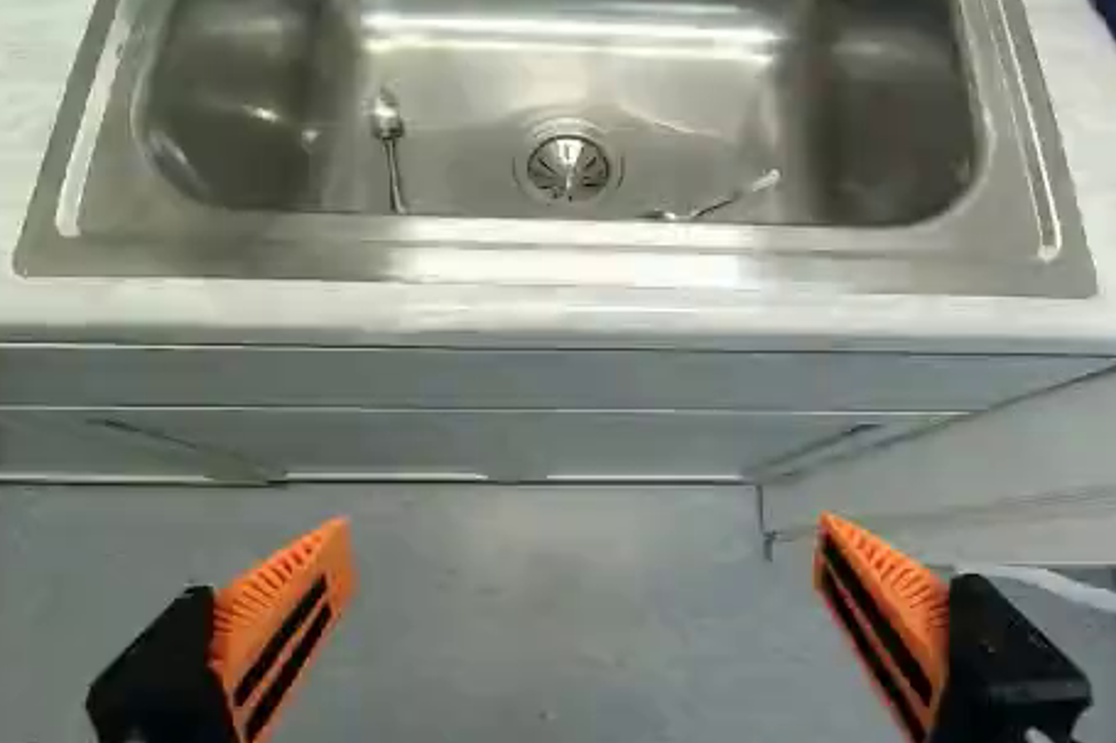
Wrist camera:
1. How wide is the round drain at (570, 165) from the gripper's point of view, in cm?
Approximately 9.4 cm.
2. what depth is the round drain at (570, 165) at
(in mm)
Somewhere near 608 mm.
